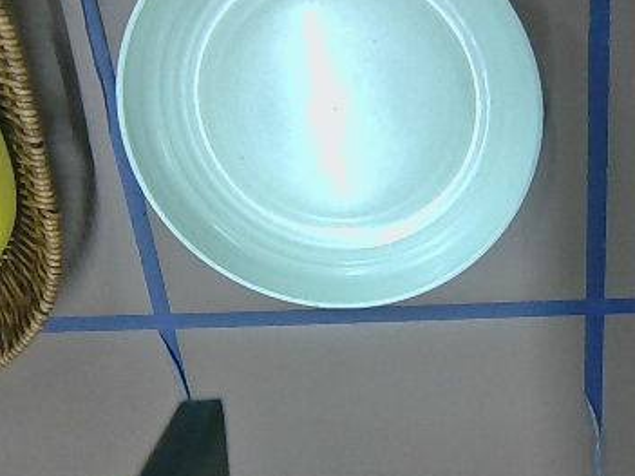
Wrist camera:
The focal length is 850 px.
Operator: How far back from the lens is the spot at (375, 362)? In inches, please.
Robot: Around 18.8 inches.
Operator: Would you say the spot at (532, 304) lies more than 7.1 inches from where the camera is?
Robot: Yes.
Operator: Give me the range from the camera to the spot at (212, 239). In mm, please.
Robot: Around 434 millimetres.
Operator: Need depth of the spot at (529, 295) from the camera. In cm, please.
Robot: Around 44.1 centimetres.
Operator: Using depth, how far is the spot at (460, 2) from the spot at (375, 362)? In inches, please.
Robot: Around 8.2 inches.
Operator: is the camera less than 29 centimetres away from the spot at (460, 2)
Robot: No.
